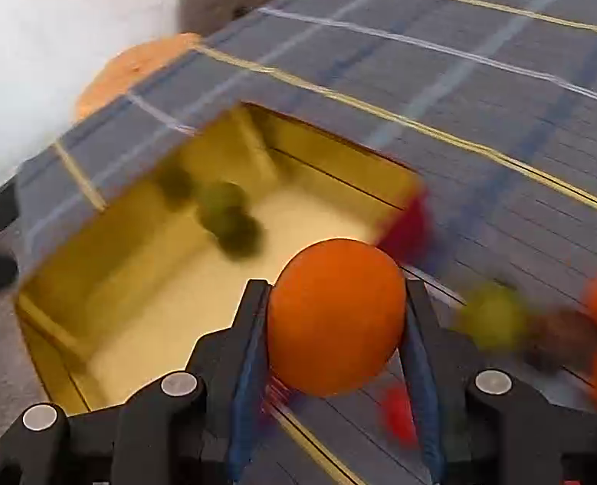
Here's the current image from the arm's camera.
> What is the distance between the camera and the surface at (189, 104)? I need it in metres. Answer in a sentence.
From the viewpoint of this photo, the surface at (189, 104) is 0.471 m away.
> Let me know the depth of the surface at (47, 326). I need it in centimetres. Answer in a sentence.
The surface at (47, 326) is at a depth of 30.9 cm.
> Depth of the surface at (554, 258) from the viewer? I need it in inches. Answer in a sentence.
The distance from the camera to the surface at (554, 258) is 9.5 in.
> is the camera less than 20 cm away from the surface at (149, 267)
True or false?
False.
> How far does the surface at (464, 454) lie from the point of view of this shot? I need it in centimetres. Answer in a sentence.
The estimated depth of the surface at (464, 454) from the camera is 6.8 cm.
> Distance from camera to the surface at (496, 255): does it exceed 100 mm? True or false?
True.
